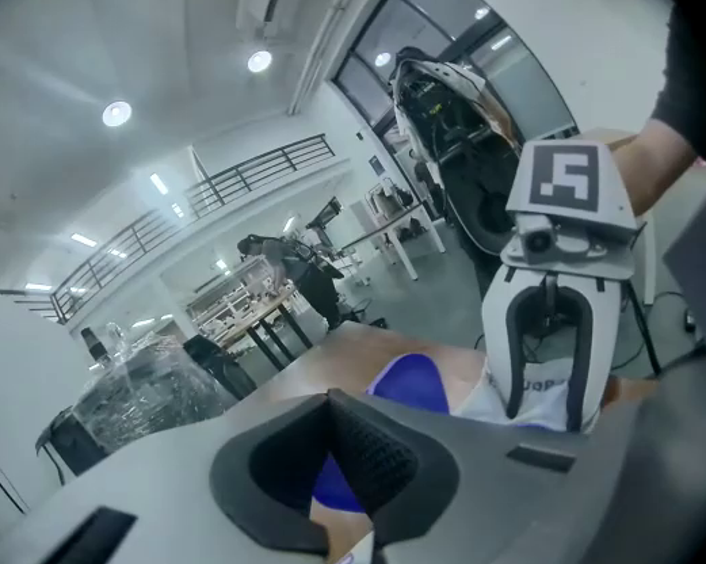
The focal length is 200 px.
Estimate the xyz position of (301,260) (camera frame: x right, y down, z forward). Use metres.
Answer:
(-0.535, -0.225, 2.089)

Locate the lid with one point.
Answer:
[411,383]

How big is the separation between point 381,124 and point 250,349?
20.336 ft

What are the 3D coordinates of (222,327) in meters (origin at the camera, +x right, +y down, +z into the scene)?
(-2.716, 0.947, 3.702)

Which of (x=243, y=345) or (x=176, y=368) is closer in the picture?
(x=176, y=368)

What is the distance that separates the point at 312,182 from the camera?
16.079 feet

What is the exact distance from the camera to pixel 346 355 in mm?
343

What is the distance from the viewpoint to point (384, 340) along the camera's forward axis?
0.327 m

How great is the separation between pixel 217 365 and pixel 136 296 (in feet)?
11.137

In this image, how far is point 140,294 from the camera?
280.8 cm

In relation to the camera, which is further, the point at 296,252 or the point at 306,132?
the point at 306,132

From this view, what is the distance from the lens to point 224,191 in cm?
398.0

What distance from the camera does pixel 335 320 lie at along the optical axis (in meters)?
2.187

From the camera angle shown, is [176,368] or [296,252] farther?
[296,252]

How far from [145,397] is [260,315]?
130.4 cm

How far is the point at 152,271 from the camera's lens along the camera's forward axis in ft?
9.145

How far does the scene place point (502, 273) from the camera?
6.03 inches

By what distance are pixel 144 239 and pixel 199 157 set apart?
2.377 metres
